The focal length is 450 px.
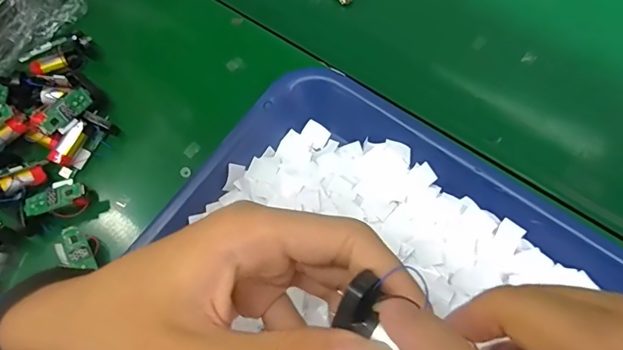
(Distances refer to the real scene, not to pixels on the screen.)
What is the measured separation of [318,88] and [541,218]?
0.174 m

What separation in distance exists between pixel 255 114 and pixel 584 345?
9.68 inches

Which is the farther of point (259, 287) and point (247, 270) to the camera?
point (259, 287)

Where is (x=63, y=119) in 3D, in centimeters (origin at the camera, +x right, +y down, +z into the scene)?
(-17.8, -4.0, 31.7)

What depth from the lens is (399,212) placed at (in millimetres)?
310

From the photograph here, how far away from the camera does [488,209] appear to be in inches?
12.02

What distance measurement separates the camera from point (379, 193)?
12.43 inches

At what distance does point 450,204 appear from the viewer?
31.3cm

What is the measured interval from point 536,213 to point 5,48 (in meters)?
0.418

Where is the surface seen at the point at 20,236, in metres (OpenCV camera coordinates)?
(-0.205, 0.043, 0.312)

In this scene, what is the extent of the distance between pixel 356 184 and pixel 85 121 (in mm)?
207

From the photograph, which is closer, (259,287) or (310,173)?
(259,287)

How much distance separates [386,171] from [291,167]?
68 mm

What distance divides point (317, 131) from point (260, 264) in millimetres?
195

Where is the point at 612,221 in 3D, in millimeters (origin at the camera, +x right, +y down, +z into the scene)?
(219, 33, 335)

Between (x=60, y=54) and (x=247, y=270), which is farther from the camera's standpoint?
(x=60, y=54)

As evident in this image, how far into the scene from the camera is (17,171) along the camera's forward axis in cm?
31.6

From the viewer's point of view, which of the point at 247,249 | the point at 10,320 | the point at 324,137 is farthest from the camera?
the point at 324,137

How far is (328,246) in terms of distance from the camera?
15.9 centimetres

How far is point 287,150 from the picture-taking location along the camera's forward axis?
13.06 inches

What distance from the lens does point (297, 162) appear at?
326 millimetres

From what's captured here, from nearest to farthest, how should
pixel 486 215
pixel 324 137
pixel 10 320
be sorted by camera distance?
pixel 10 320
pixel 486 215
pixel 324 137

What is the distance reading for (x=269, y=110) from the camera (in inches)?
12.61
